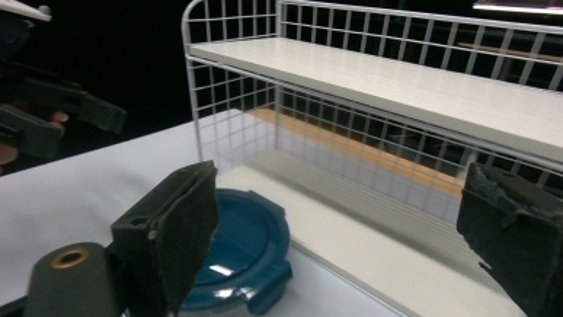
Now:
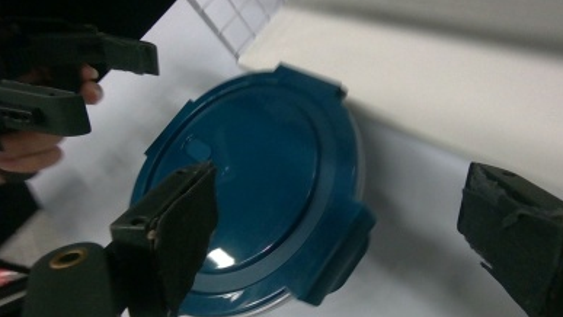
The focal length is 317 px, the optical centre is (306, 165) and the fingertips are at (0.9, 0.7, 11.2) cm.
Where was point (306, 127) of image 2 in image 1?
[261, 222]
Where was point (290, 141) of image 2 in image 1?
[251, 227]
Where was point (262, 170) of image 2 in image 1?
[231, 237]
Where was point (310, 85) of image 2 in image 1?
[267, 204]
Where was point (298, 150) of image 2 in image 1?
[256, 232]
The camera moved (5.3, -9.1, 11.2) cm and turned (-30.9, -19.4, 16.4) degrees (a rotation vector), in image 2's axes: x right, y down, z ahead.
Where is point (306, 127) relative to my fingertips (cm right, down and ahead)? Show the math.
Match in image 1: (261, 222)
Lens distortion: small
With the camera's turn undone = (261, 222) rotated by (30.9, 19.4, -16.4) degrees = (364, 40)
Parallax in y = 40 − 127 = -87 px
Pixels from centre = 40 − 165 = -125 px
Depth = (focal length × move down − pixels from centre × move ahead) / parallax = (317 × (-9.1) − (-125) × 11.2) / (-87) = (-2884.7 − (-1400)) / (-87) = -1484.7 / (-87) = 17.1 cm
Right of the camera = (x − centre x) × depth / focal length = (306 − 306) × 17.1 / 317 = 0.0 cm
Down from the camera = (y − centre y) × depth / focal length = (127 − 165) × 17.1 / 317 = -2.0 cm
Offset = (right, down, depth) − fingertips = (0.0, -2.0, 17.1) − (0.9, 0.7, 11.2) = (-0.9, -2.7, 5.9) cm
Would closing now pinch that exact spot? no
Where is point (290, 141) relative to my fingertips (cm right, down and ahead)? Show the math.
Match in image 1: (251, 227)
Lens distortion: small
With the camera's turn undone = (251, 227) rotated by (30.9, 19.4, -16.4) degrees = (355, 49)
Parallax in y = 49 − 141 = -92 px
Pixels from centre = 49 − 165 = -116 px
Depth = (focal length × move down − pixels from centre × move ahead) / parallax = (317 × (-9.1) − (-116) × 11.2) / (-92) = (-2884.7 − (-1299.2)) / (-92) = -1585.5 / (-92) = 17.2 cm
Right of the camera = (x − centre x) × depth / focal length = (290 − 306) × 17.2 / 317 = -0.9 cm
Down from the camera = (y − centre y) × depth / focal length = (141 − 165) × 17.2 / 317 = -1.3 cm
Offset = (right, down, depth) − fingertips = (-0.9, -1.3, 17.2) − (0.9, 0.7, 11.2) = (-1.8, -2.0, 6.0) cm
Would closing now pinch that exact spot? no
